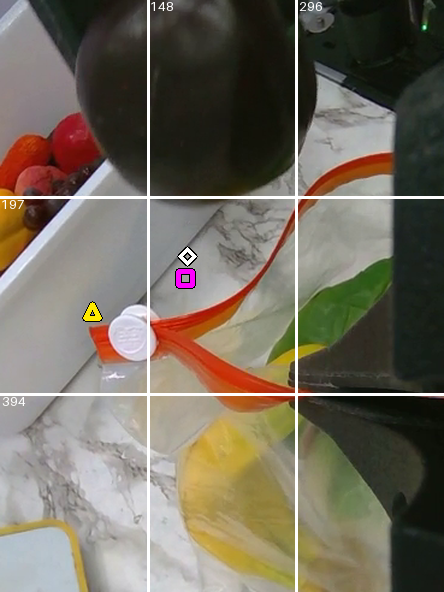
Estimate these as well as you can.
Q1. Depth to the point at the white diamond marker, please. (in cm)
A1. 52.6 cm

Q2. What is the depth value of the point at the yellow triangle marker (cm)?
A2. 46.5 cm

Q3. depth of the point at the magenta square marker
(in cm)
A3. 51.3 cm

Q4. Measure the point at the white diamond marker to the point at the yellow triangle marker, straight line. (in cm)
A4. 11.3 cm

